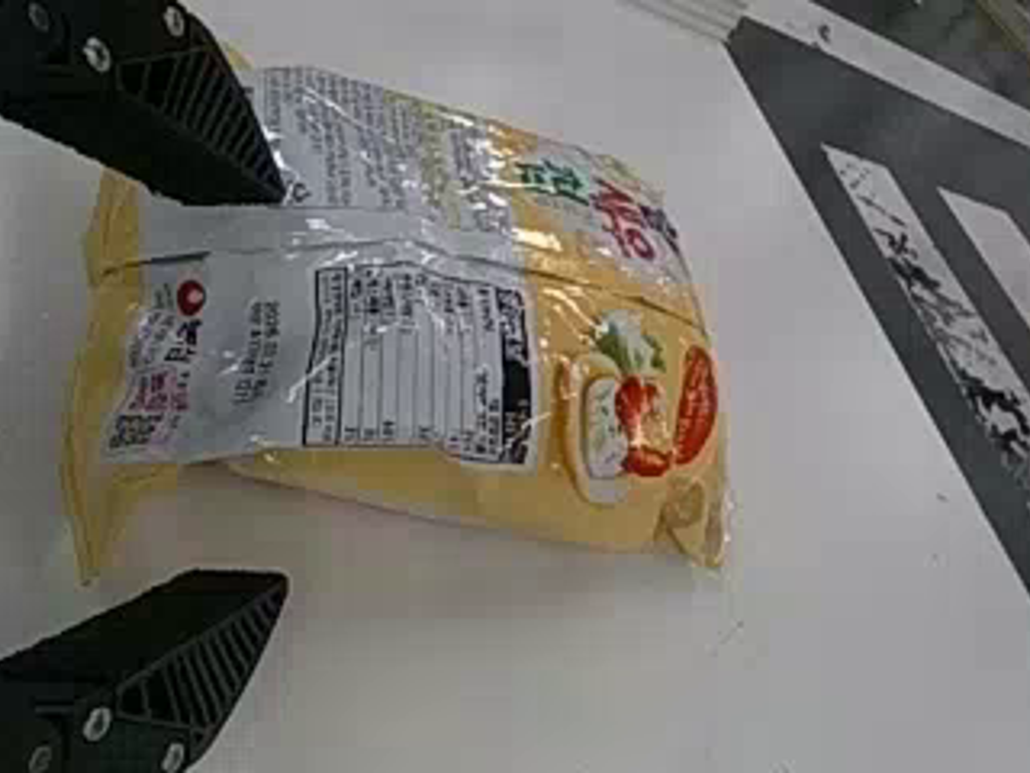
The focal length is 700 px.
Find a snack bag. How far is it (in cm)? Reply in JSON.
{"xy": [413, 343], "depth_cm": 19.1}
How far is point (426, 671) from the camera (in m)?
0.210
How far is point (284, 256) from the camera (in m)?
0.193
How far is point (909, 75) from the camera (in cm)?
377.0
